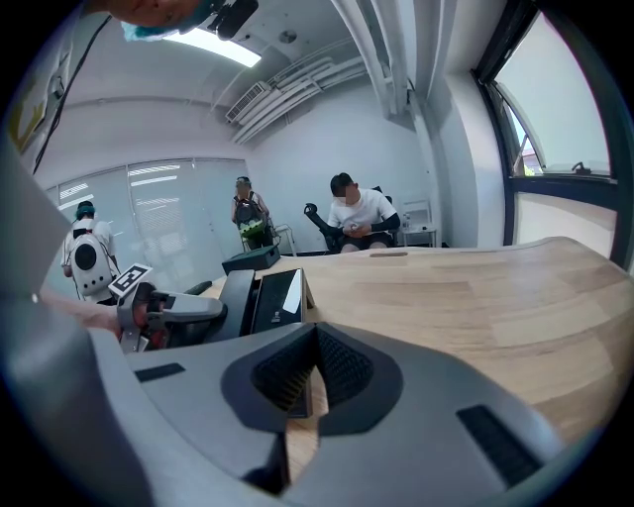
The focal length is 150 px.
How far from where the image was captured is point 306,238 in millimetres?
2860

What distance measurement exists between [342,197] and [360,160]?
4.211ft

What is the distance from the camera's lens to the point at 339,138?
193.9cm

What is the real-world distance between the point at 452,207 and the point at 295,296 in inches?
78.45

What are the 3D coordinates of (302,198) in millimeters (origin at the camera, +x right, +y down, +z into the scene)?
(-269, -919, 2594)

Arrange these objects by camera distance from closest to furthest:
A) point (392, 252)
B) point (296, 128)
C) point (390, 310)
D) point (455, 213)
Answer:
point (390, 310)
point (392, 252)
point (455, 213)
point (296, 128)

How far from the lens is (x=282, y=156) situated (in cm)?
248.3

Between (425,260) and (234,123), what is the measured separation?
3926 millimetres

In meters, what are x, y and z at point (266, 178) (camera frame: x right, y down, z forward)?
(-1.035, -1.453, 2.808)

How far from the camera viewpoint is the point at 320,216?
8.370ft

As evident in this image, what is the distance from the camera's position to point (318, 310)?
0.270 m

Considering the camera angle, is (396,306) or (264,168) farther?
(264,168)

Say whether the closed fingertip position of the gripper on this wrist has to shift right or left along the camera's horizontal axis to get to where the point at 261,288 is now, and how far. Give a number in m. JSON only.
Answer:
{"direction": "left", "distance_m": 0.078}

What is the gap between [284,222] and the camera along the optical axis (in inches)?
116.97

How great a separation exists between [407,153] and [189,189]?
3240 millimetres

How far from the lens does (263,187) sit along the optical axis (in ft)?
9.615

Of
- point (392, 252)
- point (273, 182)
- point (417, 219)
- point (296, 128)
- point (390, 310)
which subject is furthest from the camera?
point (273, 182)

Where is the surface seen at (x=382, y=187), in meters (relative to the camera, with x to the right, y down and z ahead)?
(0.918, -0.878, 1.928)

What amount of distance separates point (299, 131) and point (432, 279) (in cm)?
288.8

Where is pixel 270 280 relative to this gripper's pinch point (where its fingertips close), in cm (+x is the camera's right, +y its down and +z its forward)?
(-6.5, -0.5, 11.5)

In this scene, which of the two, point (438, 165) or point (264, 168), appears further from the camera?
point (264, 168)

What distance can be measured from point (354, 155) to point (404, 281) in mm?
2224

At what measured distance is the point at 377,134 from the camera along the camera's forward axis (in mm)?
1683

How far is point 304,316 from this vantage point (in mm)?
170

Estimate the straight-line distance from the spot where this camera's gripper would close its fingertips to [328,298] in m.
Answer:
0.202

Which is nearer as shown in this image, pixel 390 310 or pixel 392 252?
pixel 390 310

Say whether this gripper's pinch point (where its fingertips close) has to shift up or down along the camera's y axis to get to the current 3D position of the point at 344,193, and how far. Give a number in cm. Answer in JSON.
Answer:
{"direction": "up", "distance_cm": 46.9}
